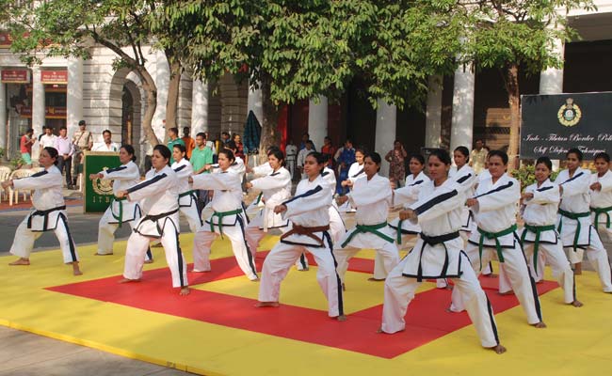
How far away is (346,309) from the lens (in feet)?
23.5

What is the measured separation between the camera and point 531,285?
6504mm

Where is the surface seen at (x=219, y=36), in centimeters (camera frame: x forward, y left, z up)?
(1380, 167, 294)

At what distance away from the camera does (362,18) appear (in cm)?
1395

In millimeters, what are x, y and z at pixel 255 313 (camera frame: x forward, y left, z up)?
(6836, 483, -1205)

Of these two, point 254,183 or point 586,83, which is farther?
point 586,83

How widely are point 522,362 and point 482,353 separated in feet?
1.04

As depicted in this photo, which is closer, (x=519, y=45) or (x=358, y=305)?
(x=358, y=305)

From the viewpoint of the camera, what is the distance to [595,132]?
13742 millimetres

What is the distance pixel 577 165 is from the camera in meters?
8.43

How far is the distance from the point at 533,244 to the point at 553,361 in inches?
88.3

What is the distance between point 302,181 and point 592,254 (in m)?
3.58

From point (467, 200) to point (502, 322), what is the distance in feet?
4.58

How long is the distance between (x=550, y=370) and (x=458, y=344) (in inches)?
33.6

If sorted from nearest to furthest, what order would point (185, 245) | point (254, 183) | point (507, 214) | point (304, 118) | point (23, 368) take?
1. point (23, 368)
2. point (507, 214)
3. point (254, 183)
4. point (185, 245)
5. point (304, 118)

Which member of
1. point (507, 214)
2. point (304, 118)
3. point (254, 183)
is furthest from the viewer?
point (304, 118)

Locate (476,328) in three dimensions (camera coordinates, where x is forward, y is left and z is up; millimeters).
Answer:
(5730, -1374, -1132)

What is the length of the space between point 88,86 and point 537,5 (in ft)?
62.8

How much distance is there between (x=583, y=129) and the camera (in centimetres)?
1390

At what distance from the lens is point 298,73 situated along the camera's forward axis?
547 inches

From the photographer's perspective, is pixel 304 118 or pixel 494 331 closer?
pixel 494 331

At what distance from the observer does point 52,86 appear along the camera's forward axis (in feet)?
99.8

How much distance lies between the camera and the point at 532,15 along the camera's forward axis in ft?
43.4
